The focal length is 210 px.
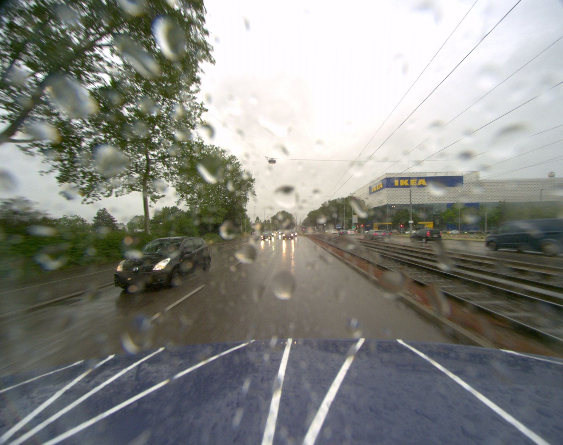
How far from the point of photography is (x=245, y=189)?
3392 centimetres

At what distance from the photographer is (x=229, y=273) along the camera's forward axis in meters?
8.66

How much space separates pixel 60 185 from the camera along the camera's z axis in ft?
37.9

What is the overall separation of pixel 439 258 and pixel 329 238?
21.2m

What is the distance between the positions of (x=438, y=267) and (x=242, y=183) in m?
30.6

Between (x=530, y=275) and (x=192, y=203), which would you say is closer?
(x=530, y=275)

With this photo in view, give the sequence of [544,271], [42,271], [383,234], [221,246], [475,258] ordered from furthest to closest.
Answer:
[383,234], [221,246], [475,258], [42,271], [544,271]

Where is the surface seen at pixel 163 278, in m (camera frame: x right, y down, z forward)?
(-3.19, 1.53, 5.89)

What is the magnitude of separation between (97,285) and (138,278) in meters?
3.10

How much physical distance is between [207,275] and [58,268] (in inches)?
258

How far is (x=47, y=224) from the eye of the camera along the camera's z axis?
32.2 ft

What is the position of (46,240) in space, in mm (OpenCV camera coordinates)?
(-9987, 797, 9520)

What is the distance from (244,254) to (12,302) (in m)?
10.8

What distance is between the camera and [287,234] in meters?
35.6

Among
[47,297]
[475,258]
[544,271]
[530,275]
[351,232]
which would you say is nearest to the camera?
[47,297]

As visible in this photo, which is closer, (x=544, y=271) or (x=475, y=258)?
(x=544, y=271)

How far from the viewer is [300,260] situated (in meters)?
10.6

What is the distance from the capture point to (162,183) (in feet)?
67.4

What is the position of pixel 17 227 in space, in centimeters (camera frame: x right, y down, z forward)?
(-1065, 24, 910)

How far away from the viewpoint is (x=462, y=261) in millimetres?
9874

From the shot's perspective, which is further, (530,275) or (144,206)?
(144,206)

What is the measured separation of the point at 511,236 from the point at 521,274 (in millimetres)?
8491

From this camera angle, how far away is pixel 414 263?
9.73 metres
